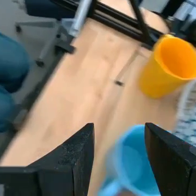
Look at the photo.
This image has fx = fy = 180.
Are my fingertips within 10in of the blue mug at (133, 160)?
Yes.

